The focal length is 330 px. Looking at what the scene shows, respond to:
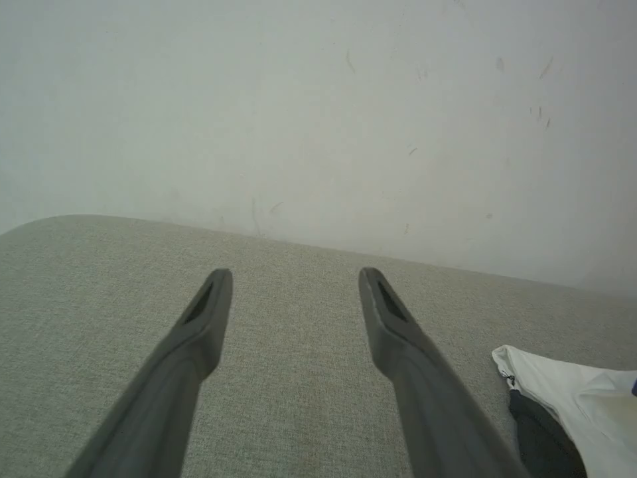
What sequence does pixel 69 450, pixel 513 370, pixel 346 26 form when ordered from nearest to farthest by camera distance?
pixel 69 450 → pixel 513 370 → pixel 346 26

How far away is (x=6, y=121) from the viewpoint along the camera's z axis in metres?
0.520

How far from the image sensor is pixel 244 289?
0.317m

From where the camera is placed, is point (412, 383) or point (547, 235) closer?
point (412, 383)

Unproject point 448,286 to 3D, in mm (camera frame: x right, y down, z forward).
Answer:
(144, 54, 371)

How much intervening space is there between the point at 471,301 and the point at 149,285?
12.81 inches

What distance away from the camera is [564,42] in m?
0.418

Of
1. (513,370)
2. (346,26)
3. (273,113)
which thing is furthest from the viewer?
(273,113)

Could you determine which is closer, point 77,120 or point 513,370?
point 513,370

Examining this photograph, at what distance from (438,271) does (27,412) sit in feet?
1.287

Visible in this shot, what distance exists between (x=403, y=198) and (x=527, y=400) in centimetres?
35.7

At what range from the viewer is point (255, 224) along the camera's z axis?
1.923ft

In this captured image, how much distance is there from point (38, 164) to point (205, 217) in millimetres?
319

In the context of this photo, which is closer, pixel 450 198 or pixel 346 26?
pixel 346 26

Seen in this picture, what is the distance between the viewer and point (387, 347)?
3.11 inches

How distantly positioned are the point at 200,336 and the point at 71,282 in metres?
0.301

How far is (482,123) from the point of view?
0.476m

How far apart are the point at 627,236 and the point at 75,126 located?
94.5cm

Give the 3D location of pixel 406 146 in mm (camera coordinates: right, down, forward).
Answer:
(133, -141, 499)

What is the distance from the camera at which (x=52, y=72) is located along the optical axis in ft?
1.562

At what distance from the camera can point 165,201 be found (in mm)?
577

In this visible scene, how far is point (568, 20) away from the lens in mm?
405

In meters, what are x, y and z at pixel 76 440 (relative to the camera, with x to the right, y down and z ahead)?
(-0.136, 0.113, 0.175)
